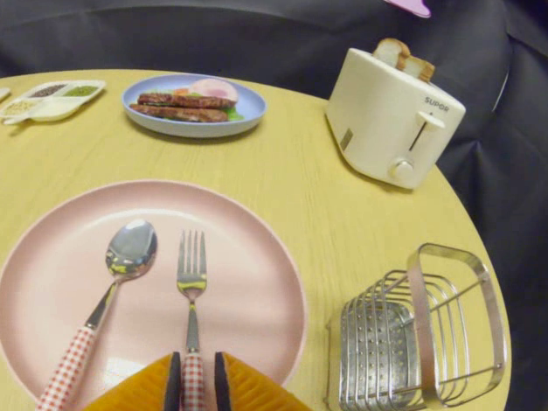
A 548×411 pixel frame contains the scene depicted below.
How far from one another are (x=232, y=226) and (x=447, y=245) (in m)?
0.28

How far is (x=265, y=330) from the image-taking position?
15.6 centimetres

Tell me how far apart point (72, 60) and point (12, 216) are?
0.59m

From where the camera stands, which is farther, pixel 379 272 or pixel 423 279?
pixel 379 272

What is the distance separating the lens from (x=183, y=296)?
161 millimetres

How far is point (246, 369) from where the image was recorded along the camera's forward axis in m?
0.11

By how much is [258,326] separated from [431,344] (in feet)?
0.35

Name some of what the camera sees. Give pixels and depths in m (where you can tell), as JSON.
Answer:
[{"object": "fork", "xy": [192, 282], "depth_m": 0.170}, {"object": "divided dish", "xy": [49, 100], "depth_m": 0.286}, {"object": "wire cutlery holder", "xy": [416, 334]}, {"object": "cream toaster", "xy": [390, 121], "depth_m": 0.289}, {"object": "pink plate", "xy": [246, 219], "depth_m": 0.200}, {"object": "spoon", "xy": [121, 264], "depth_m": 0.155}]

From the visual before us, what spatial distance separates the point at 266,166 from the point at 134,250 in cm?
18.5

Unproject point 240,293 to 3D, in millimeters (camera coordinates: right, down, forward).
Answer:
(-20, 65, 174)

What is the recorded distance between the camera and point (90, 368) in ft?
0.34

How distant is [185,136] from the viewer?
311 millimetres

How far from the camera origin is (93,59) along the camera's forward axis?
1.583 ft

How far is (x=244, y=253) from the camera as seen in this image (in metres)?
0.20

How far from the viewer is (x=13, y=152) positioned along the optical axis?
21.3 centimetres

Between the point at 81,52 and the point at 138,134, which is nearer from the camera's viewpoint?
the point at 138,134

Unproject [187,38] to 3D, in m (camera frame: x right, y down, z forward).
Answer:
(-0.161, -0.440, 0.503)

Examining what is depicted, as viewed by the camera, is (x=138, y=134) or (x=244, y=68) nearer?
(x=138, y=134)
